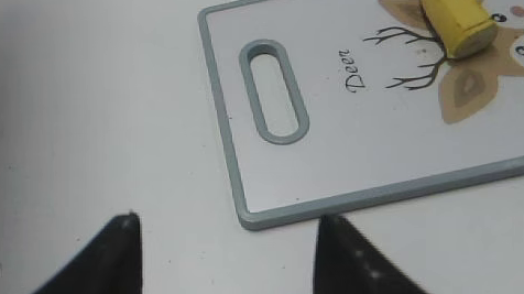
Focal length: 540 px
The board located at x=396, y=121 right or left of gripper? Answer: right
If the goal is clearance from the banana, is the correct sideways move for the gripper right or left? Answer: left
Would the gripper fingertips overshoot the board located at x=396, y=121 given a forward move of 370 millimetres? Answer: Yes.
